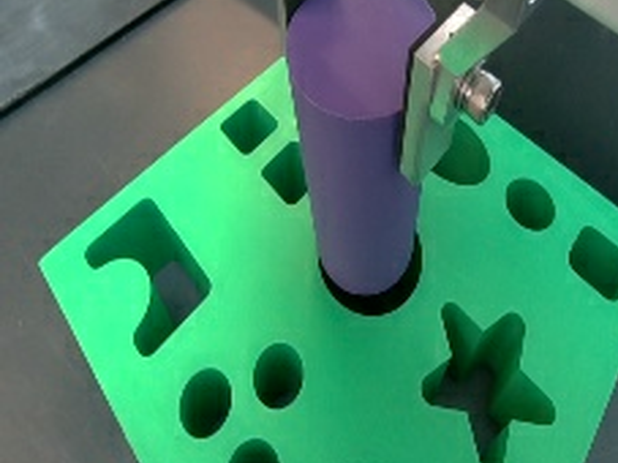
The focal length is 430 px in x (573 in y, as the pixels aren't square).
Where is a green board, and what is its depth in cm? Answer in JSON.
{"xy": [251, 407], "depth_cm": 17.8}
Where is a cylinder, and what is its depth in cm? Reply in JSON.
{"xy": [349, 44], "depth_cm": 13.6}
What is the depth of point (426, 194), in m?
0.232
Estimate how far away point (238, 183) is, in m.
0.235
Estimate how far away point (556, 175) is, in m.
0.240
